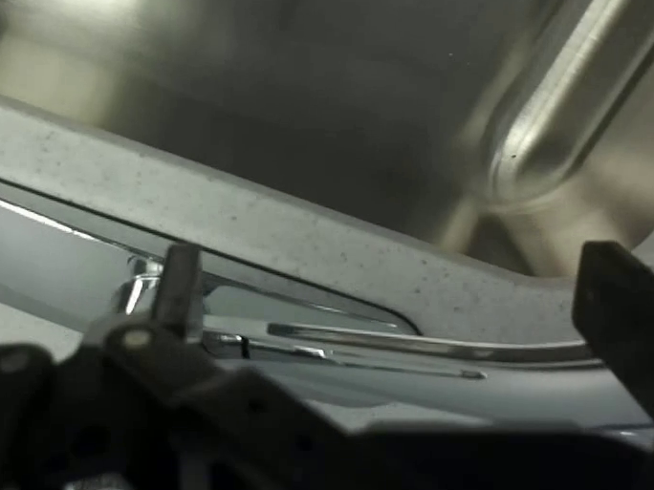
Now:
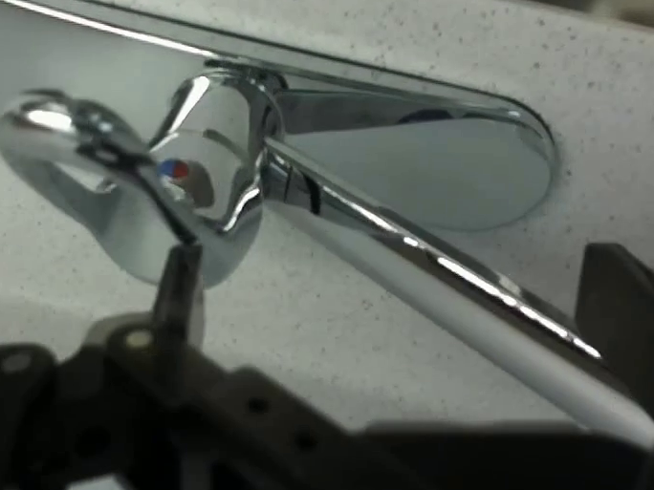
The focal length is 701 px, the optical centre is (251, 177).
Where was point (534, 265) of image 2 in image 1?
hidden
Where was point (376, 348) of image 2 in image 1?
hidden
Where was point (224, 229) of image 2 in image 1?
hidden
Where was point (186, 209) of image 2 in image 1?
hidden
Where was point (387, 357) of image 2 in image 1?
out of view
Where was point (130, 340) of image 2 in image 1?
on the gripper
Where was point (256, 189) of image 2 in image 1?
hidden
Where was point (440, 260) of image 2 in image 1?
hidden
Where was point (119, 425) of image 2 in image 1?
on the gripper
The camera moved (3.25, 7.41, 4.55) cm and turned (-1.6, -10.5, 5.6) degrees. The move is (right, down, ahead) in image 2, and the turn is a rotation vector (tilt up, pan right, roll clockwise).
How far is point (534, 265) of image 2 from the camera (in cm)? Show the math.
Same point in image 1: hidden, so can't triangulate
Depth by eye ≈ 30.2 cm
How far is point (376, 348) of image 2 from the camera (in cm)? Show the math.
Same point in image 1: hidden, so can't triangulate
Depth by eye ≈ 34.3 cm
